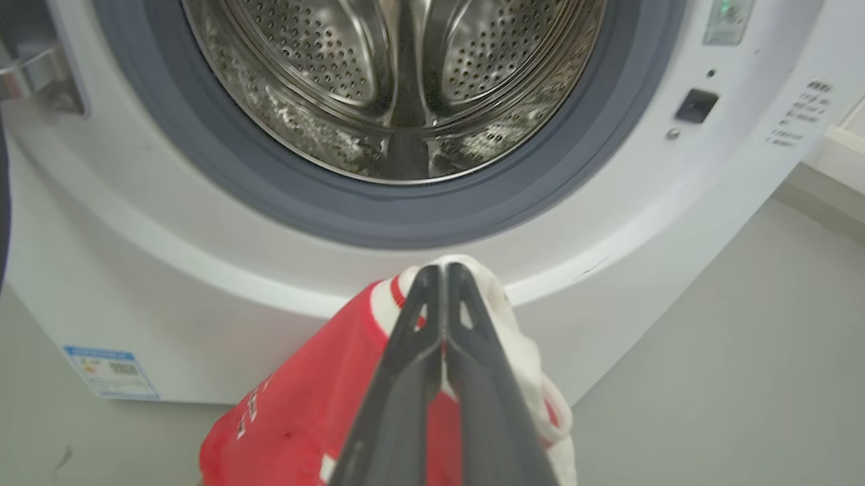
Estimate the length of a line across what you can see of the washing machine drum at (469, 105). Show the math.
Physical size: about 32.8 cm
Edges: (145, 105), (647, 105)
Size in pixels = 647 - 145 = 502 px
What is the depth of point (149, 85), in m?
0.247
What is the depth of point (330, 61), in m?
0.609
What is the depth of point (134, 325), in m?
0.383
